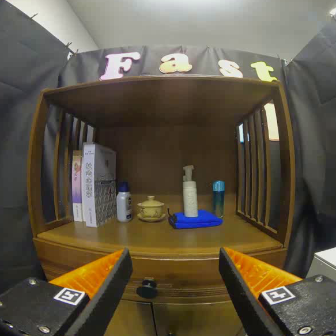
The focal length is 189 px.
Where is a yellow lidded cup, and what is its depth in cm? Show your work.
Pixel: (151, 209)
Endpoints: (137, 209), (166, 209)
Apparent span = 166 − 137 = 29 px
Real span ≈ 8.8 cm
Depth = focal length × real span / apparent span = 189 × 8.8 / 29 = 57.4 cm
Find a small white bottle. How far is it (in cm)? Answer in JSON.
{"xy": [124, 203], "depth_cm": 52.1}
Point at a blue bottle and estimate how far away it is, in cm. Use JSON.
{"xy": [218, 197], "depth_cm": 55.8}
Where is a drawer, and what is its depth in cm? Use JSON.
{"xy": [175, 280], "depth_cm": 29.3}
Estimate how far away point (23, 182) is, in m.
0.76
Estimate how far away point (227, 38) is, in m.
1.44
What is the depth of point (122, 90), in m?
0.36
